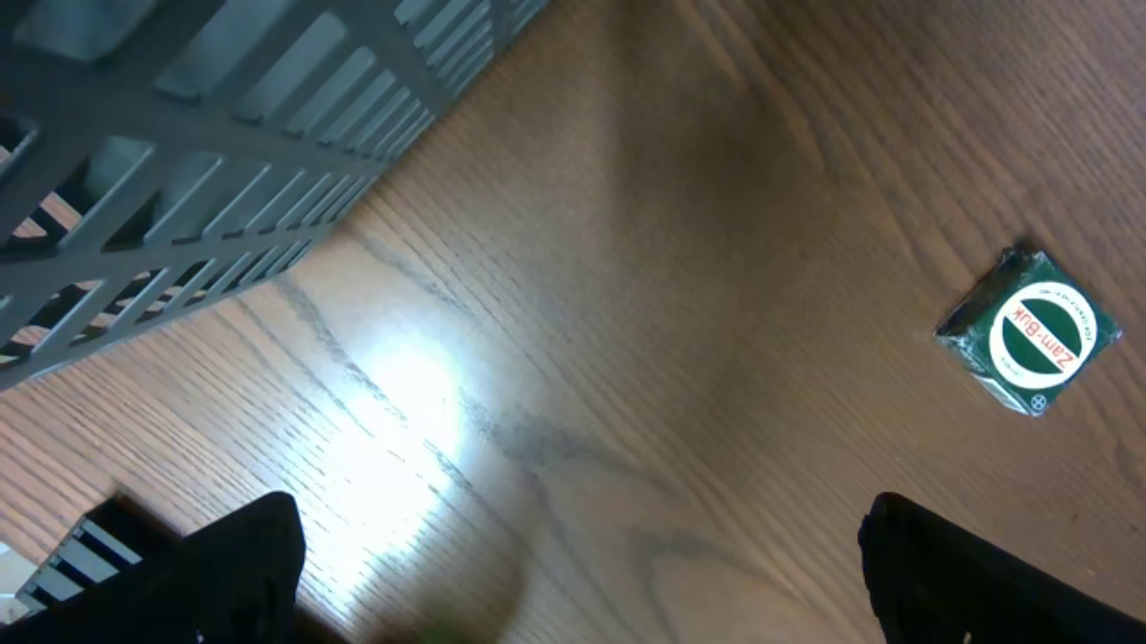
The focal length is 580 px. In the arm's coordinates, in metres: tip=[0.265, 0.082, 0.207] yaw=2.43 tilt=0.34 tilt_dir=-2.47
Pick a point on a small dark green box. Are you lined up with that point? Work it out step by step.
Small dark green box: pixel (1025, 331)
Where the gripper would land: (548, 337)
Offset right in the picture ~ 0.245 m
Offset up in the picture ~ 0.008 m
Picture right, in the arm's axes = (cos(yaw), sin(yaw)) = (cos(2.43), sin(2.43)) = (-0.757, 0.653)
Picture up, in the arm's axes = (-sin(yaw), cos(yaw)) = (-0.653, -0.757)
Move = offset right * picture right + offset up * picture up = 0.245 * (-0.757, 0.653) + 0.008 * (-0.653, -0.757) = (-0.191, 0.154) m
Goal = tip + move = (0.265, 0.082) + (-0.191, 0.154) = (0.074, 0.236) m
Length of the move = sqrt((-0.191)**2 + 0.154**2) = 0.245 m
Lined up (within 0.02 m)? 0.245 >= 0.02, so no
